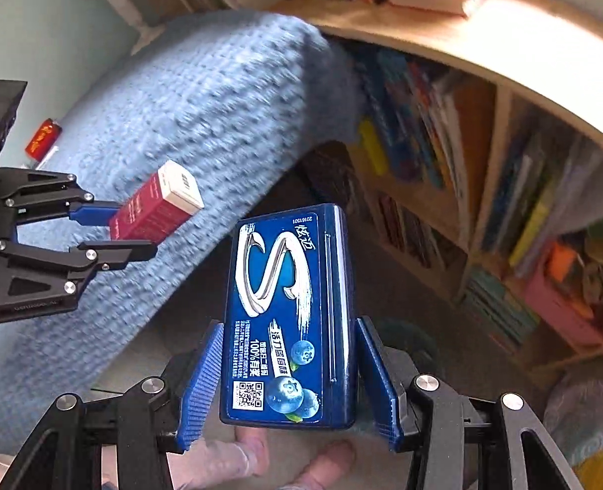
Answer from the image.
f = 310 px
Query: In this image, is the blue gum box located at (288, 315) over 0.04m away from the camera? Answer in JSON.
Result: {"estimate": true}
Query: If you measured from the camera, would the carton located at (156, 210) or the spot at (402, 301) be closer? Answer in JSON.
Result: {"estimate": "carton located at (156, 210)"}
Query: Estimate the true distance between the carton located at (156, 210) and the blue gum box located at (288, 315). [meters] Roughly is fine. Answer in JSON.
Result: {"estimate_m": 0.11}
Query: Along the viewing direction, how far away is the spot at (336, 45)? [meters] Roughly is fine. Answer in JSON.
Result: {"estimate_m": 0.32}
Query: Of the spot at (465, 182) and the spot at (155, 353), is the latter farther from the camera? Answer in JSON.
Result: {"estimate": true}
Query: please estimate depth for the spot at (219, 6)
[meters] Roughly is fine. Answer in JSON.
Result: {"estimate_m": 0.45}
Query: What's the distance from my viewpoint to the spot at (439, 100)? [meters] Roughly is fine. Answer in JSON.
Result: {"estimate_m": 0.30}
